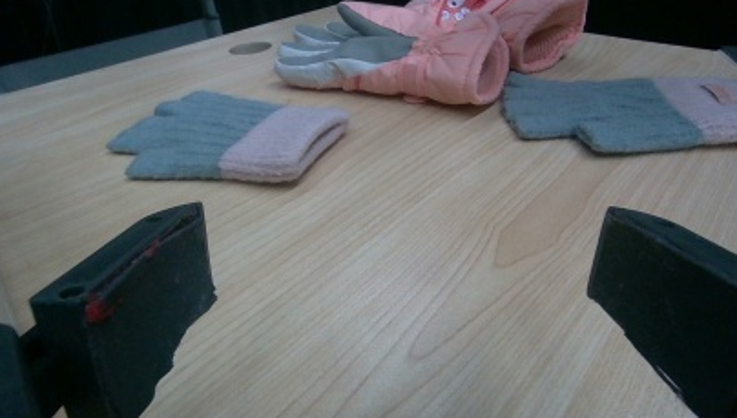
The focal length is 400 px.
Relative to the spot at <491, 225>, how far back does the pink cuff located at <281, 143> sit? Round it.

4 centimeters, approximately.

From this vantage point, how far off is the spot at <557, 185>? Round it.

Somewhere near 22 centimeters.

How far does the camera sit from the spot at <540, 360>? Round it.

Roughly 14 centimeters from the viewpoint.

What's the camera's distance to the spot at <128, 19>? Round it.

It's about 144 centimeters away.

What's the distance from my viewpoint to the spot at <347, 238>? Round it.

Roughly 19 centimeters from the viewpoint.

